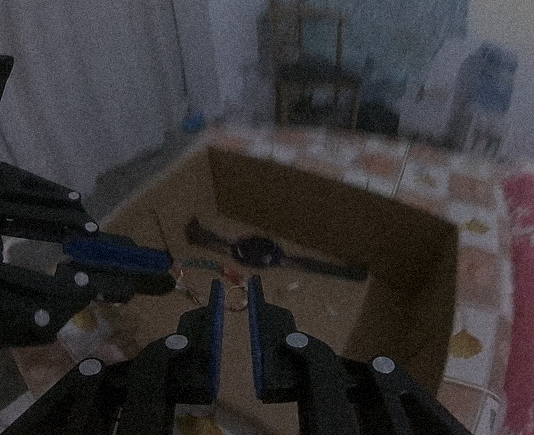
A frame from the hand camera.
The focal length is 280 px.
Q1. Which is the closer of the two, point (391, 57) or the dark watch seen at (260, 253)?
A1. dark watch seen at (260, 253)

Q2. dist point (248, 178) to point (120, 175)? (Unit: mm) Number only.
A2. 1229

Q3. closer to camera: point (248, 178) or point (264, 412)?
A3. point (264, 412)

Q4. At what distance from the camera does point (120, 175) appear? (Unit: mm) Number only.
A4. 1307

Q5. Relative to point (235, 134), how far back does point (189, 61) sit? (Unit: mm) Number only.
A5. 898

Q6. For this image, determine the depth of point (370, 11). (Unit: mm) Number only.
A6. 1277

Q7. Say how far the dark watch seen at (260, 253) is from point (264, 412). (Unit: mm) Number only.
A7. 180

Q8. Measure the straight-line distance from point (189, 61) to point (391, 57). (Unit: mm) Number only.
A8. 1245

